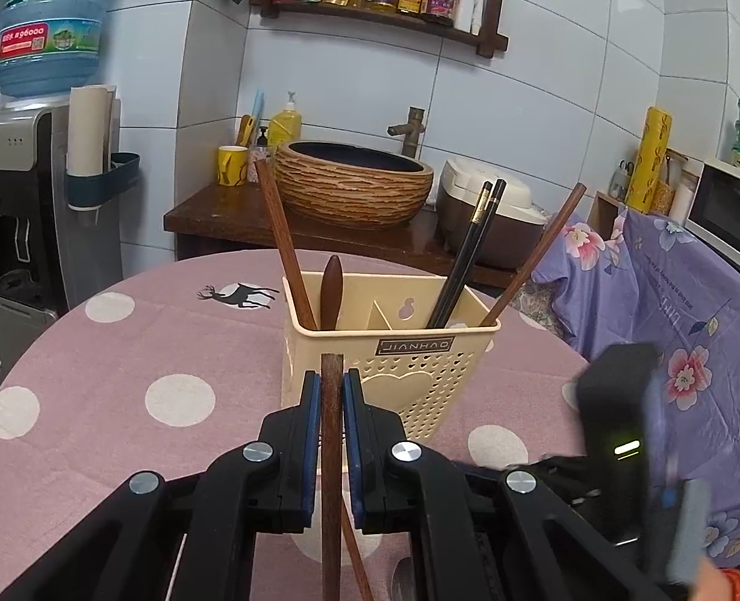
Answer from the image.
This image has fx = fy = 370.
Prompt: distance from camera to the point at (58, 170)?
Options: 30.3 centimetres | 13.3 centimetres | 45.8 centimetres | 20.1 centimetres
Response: 45.8 centimetres

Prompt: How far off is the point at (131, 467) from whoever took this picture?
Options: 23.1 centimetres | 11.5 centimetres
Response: 23.1 centimetres

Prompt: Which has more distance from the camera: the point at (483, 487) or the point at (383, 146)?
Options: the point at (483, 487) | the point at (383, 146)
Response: the point at (383, 146)

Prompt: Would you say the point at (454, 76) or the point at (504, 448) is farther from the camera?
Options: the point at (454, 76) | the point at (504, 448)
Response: the point at (454, 76)

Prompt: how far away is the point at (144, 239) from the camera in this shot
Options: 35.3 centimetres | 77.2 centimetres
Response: 77.2 centimetres

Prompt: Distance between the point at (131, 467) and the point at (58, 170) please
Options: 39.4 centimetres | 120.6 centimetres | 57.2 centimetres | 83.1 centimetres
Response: 57.2 centimetres

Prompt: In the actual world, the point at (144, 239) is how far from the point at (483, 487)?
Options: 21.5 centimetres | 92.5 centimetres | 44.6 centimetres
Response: 92.5 centimetres

